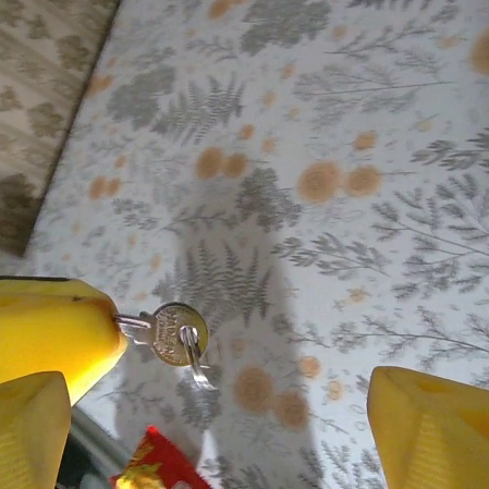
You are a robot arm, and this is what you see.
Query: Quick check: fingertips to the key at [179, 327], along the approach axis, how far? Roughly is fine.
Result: about 2 cm
